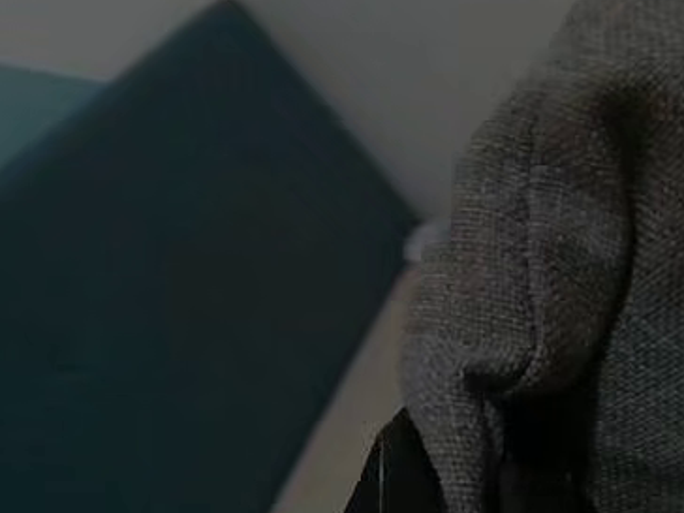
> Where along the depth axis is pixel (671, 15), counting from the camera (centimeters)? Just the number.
8.7
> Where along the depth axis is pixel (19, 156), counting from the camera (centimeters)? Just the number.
93.4
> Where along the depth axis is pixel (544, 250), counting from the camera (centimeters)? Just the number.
8.6
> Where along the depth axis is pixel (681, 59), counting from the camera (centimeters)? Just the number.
8.4
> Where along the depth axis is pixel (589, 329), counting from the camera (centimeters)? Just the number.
8.6
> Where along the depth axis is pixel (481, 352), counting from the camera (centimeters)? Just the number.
8.5
